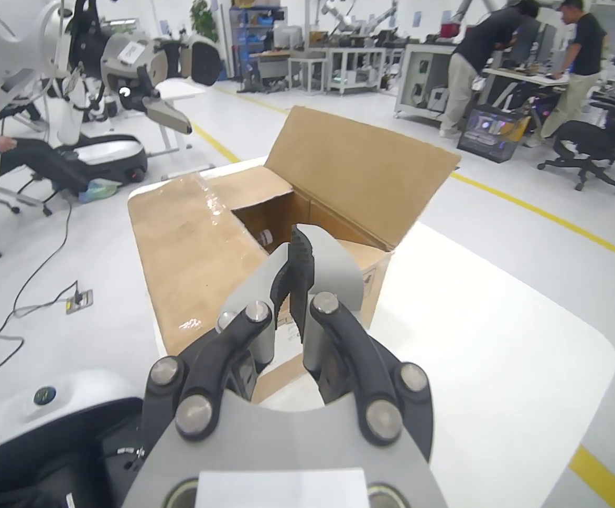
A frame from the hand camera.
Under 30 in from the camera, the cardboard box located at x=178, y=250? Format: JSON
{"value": true}

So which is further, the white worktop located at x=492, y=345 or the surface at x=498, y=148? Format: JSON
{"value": "surface at x=498, y=148"}

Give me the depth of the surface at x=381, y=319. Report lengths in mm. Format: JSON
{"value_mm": 407}

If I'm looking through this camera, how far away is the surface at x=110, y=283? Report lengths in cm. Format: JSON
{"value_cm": 121.4}

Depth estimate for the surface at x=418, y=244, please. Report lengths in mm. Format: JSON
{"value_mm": 541}

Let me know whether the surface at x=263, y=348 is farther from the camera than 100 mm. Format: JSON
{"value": false}

